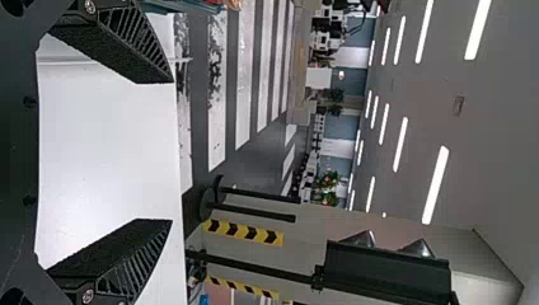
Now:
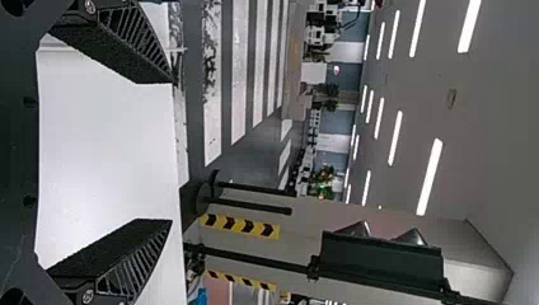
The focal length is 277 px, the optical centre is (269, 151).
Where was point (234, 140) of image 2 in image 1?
[238, 145]
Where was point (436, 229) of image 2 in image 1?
[442, 238]
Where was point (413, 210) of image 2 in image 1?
[419, 218]
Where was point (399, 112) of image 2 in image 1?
[405, 118]
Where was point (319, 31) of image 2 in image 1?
[324, 36]
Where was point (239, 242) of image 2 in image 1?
[242, 249]
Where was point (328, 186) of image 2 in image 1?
[332, 191]
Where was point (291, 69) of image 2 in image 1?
[296, 74]
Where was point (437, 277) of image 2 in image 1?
[445, 291]
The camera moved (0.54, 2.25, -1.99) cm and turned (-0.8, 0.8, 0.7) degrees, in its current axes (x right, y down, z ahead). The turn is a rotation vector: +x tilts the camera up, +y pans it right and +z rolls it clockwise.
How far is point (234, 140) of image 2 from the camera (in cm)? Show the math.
In image 1: (238, 145)
Lens distortion: small
Without the rotation = (238, 145) rotated by (0.8, -0.8, -0.7) degrees = (234, 142)
Parallax in y = 142 - 140 = 2 px, too small to triangulate
Depth ≈ 345.0 cm
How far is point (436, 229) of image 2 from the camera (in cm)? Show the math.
In image 1: (442, 238)
Lens distortion: small
Without the rotation = (442, 238) rotated by (0.8, -0.8, -0.7) degrees = (437, 231)
Parallax in y = 231 - 229 = 2 px, too small to triangulate
Depth ≈ 271.6 cm
